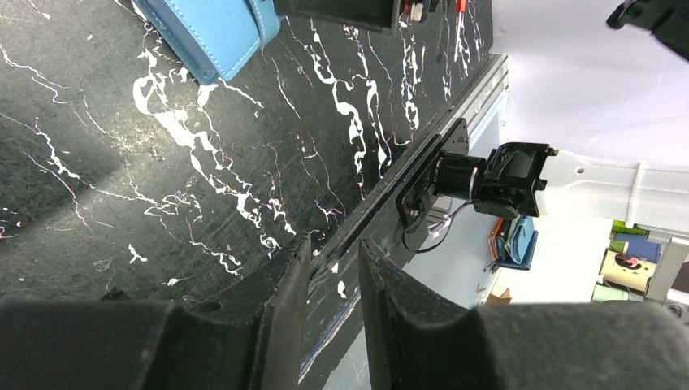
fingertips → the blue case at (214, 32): 14.6cm
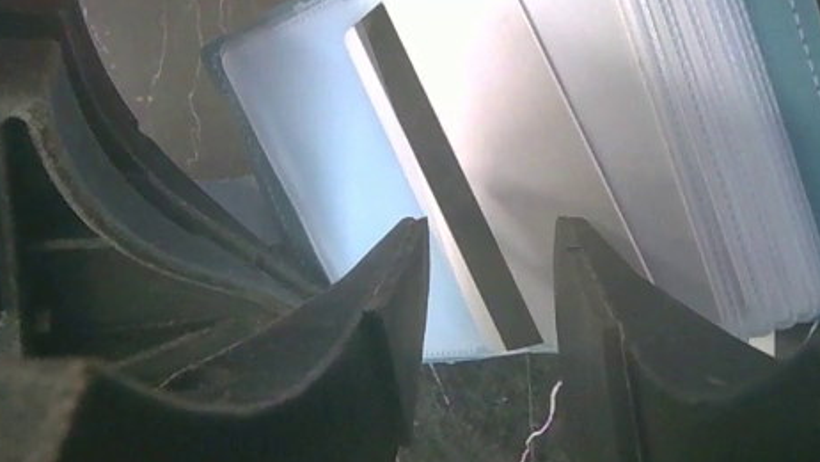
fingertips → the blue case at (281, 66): 8.6cm
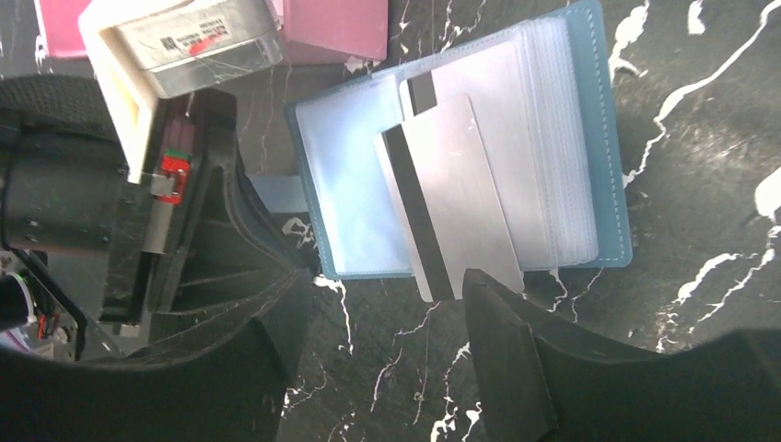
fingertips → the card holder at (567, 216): 7.5cm
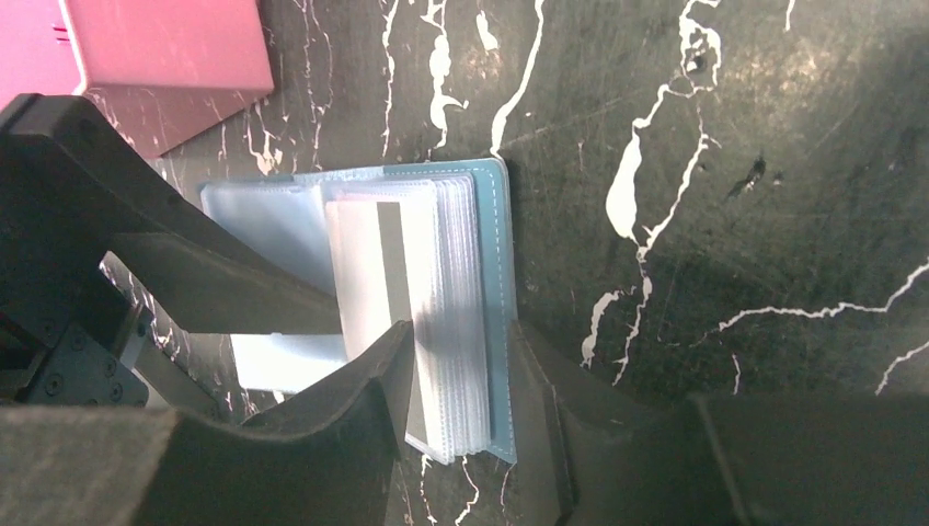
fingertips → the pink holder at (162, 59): 15.0cm
